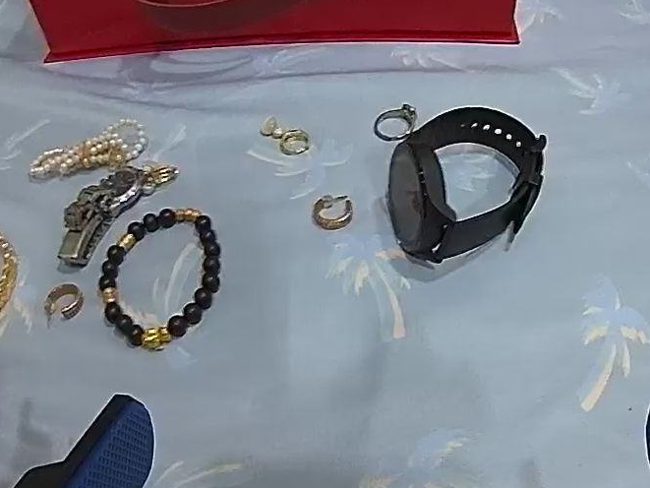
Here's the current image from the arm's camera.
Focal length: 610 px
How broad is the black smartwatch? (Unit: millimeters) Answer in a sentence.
It's about 73 mm across.
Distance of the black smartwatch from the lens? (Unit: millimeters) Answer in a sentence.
The camera is 239 mm from the black smartwatch.
